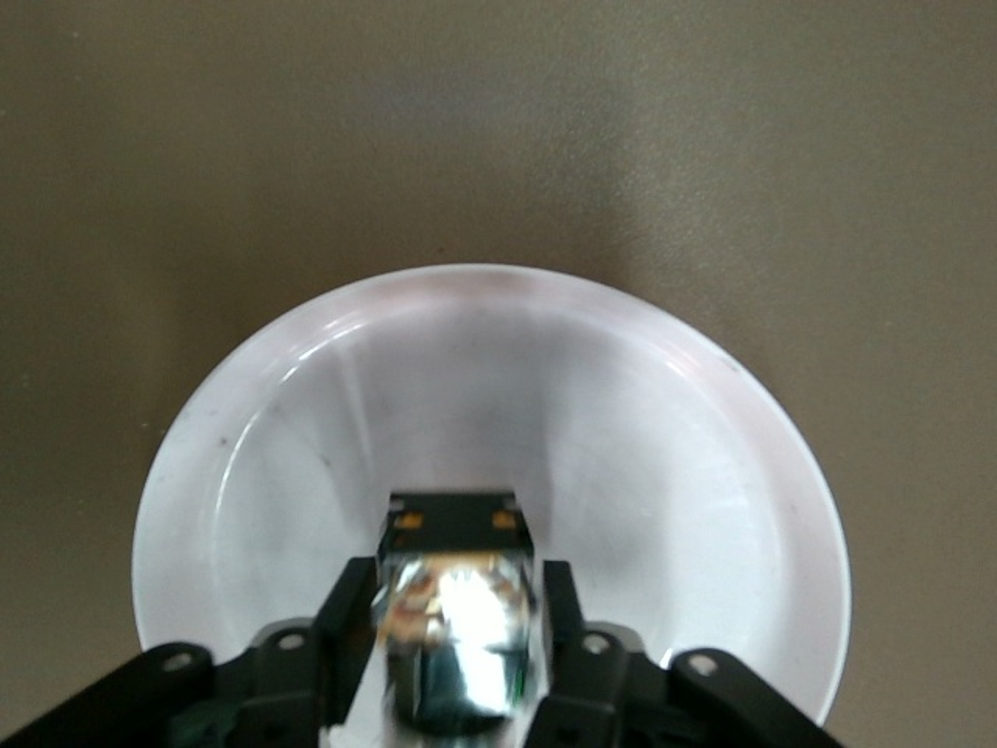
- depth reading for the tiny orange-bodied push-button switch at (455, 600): 12 centimeters.
